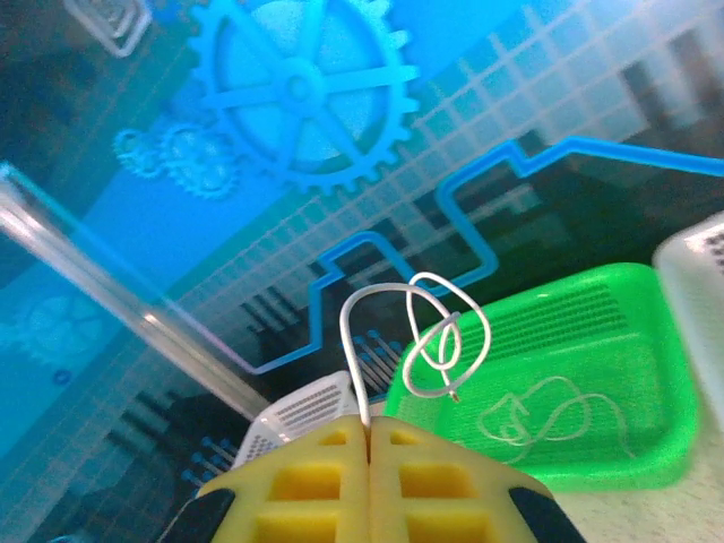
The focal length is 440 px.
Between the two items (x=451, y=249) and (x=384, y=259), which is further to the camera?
(x=384, y=259)

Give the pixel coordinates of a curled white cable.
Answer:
(353, 373)

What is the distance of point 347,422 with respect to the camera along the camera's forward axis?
87mm

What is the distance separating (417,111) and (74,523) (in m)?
0.821

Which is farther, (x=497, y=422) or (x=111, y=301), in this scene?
(x=111, y=301)

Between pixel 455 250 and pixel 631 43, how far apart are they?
0.981 feet

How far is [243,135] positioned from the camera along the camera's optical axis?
592 mm

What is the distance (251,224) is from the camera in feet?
2.260

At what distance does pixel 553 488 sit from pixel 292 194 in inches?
19.10

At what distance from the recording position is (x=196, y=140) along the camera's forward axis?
0.620 metres

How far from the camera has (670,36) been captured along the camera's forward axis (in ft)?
1.300

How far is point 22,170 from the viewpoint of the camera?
0.754 metres

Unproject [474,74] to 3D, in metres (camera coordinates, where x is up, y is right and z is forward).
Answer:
(0.213, 0.117, 0.464)

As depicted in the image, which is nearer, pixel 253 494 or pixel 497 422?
pixel 253 494

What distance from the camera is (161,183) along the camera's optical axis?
68.9 cm

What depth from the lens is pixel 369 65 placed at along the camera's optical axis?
1.605ft

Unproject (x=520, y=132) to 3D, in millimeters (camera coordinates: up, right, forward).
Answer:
(158, 174, 488)

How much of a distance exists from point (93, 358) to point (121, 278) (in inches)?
6.26
